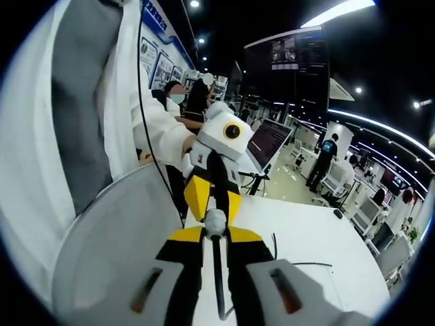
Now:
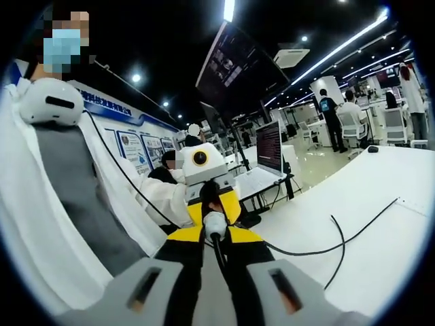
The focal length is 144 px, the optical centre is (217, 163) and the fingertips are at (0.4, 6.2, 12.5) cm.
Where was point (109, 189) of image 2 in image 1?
[112, 88]
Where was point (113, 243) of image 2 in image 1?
[85, 152]
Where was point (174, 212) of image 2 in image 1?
[160, 147]
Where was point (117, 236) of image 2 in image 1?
[93, 145]
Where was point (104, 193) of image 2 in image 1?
[103, 89]
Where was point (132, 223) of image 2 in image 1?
[114, 135]
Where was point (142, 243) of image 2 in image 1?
[112, 161]
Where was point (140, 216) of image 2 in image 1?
[125, 131]
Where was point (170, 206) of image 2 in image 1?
[160, 138]
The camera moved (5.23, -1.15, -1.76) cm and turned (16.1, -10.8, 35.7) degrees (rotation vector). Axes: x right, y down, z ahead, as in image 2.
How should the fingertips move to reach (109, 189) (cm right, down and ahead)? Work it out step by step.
In image 1: (112, 88)
Lens distortion: too large to triangulate
Depth by eye ≈ 22.6 cm
Right of the camera ≈ -21.7 cm
Down from the camera ≈ 5.1 cm
Offset = (right, down, depth) - fingertips = (-21.7, 5.1, 22.6) - (0.4, 6.2, 12.5) = (-22.1, -1.1, 10.1) cm
Between the fingers? no
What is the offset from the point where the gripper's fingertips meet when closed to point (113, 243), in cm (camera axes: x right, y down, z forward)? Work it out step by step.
In image 1: (85, 152)
Lens distortion: too large to triangulate
Depth by eye ≈ 16.1 cm
Right of the camera ≈ -17.1 cm
Down from the camera ≈ 13.1 cm
Offset = (right, down, depth) - fingertips = (-17.1, 13.1, 16.1) - (0.4, 6.2, 12.5) = (-17.5, 6.9, 3.6) cm
Between the fingers? no
